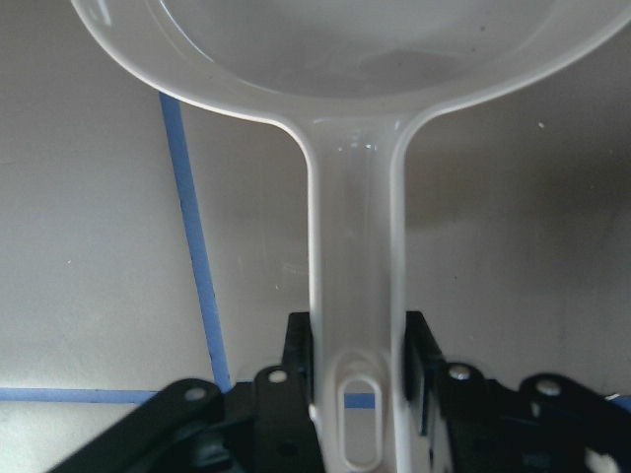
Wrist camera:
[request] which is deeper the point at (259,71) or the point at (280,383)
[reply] the point at (259,71)
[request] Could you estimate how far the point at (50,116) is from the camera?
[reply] 24.5 centimeters
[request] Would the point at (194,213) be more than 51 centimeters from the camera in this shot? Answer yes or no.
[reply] no
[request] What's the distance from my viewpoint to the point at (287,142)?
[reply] 22.9 centimeters
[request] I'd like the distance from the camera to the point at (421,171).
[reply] 22.3 centimeters
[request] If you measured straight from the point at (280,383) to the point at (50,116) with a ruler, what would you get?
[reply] 21.7 centimeters
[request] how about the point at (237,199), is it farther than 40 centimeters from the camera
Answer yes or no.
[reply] no
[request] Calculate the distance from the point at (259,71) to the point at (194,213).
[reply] 8.4 centimeters
